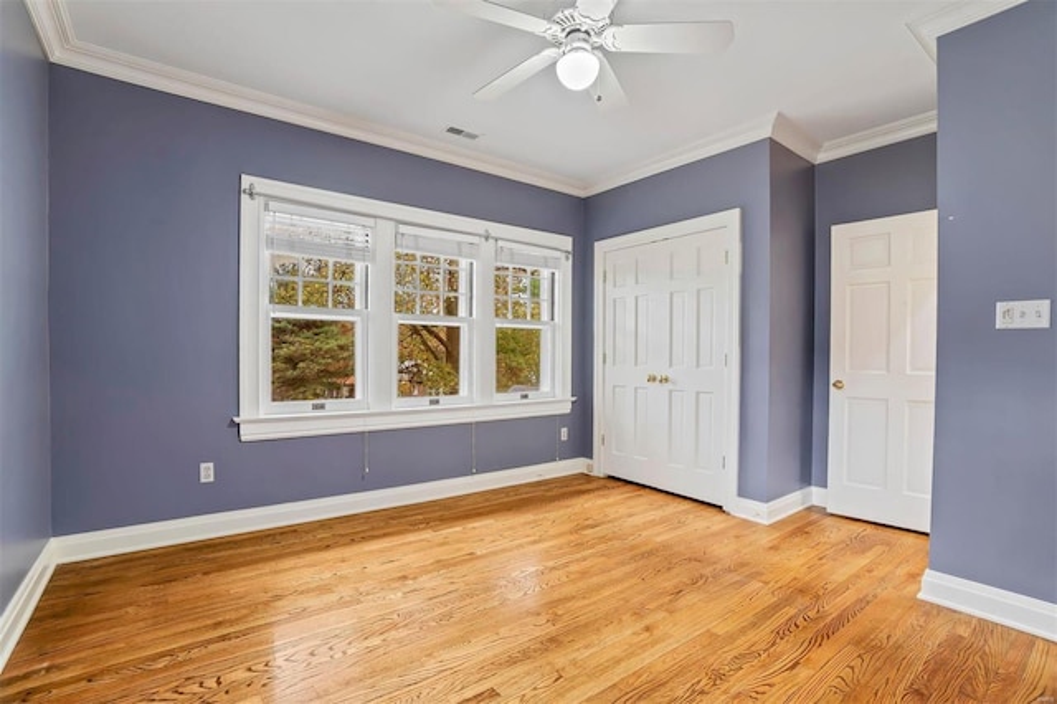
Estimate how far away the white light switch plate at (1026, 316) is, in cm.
211.7
